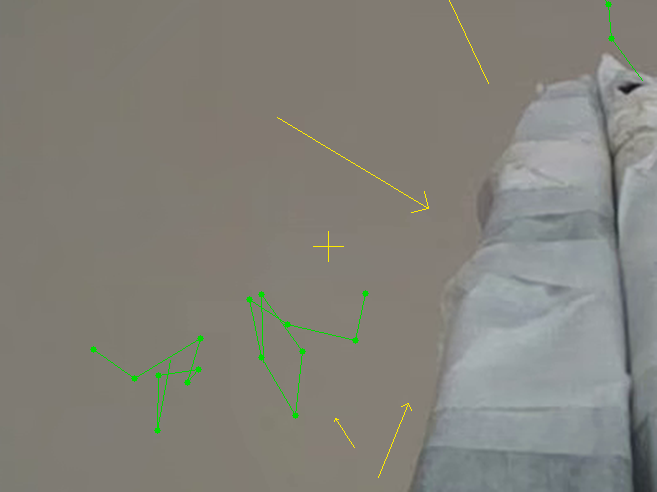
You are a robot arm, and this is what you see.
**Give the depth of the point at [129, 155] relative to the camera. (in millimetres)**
293mm.

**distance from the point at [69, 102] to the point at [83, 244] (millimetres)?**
47mm.

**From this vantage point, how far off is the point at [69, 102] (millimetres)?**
304mm.

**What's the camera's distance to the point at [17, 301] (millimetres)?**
272mm.

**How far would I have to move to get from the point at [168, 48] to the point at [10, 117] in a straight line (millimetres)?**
46mm.

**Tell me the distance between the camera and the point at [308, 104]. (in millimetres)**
297mm.

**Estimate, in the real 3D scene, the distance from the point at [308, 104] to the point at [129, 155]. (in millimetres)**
49mm.

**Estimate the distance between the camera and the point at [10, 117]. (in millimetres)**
303mm.

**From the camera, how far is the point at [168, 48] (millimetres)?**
312mm.

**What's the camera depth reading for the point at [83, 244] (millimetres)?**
279mm.

